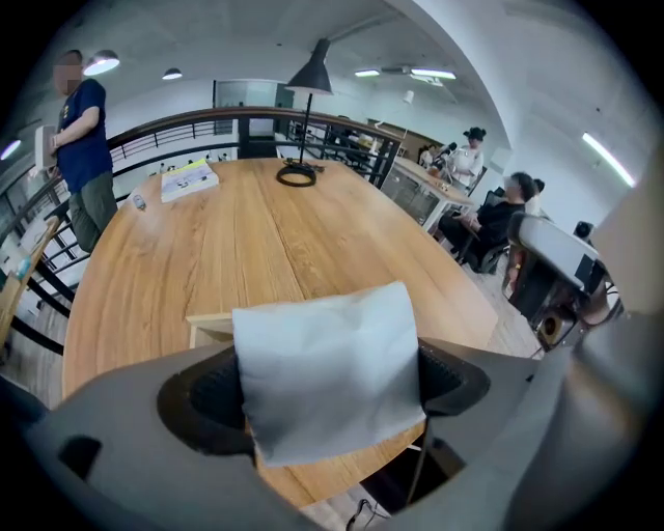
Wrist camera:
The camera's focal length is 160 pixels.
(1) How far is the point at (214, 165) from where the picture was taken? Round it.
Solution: 20 in.
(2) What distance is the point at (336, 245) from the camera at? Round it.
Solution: 13 in.
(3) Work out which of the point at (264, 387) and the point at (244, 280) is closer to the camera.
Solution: The point at (264, 387).
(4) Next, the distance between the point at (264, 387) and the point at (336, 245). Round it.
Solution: 11 in.
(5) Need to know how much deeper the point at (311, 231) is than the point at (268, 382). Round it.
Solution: 11 in.
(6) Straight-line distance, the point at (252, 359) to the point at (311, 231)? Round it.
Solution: 12 in.
